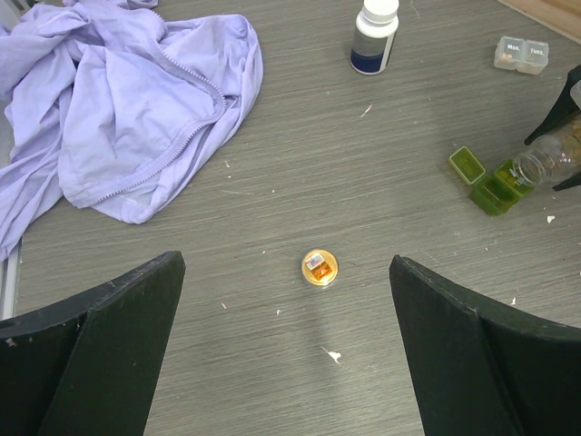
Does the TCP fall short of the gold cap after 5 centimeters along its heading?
Yes
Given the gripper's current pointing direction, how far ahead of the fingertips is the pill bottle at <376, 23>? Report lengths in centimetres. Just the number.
34.3
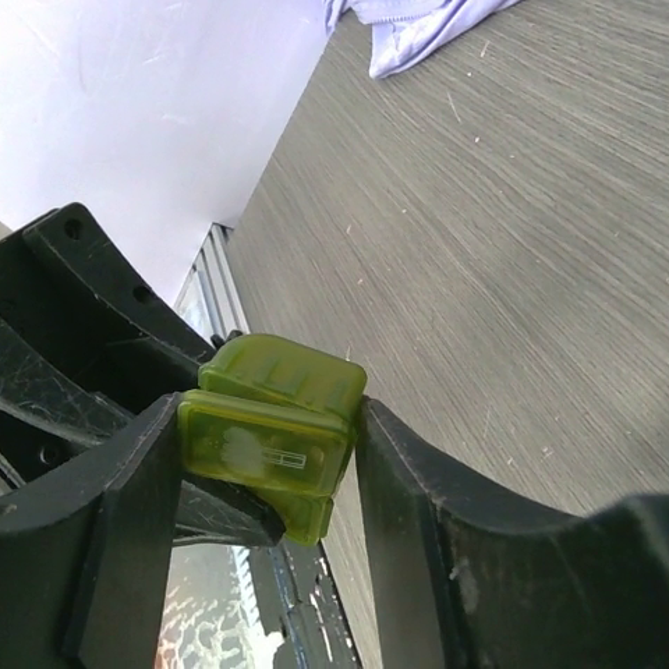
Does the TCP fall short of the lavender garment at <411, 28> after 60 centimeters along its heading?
No
